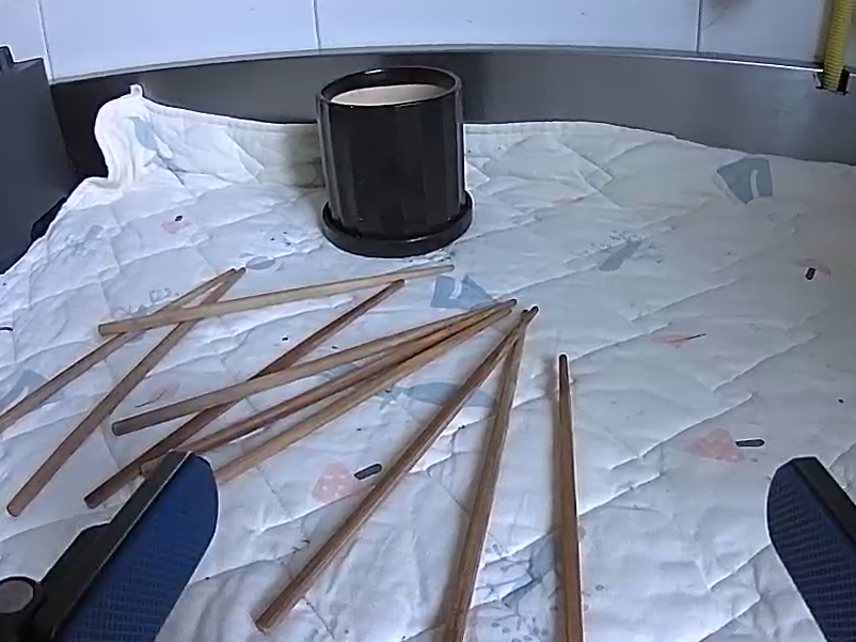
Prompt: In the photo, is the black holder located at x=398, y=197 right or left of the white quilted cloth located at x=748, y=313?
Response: left

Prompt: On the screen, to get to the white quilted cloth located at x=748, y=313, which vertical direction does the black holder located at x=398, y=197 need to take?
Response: down

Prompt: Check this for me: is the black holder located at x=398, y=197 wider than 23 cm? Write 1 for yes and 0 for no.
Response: 0

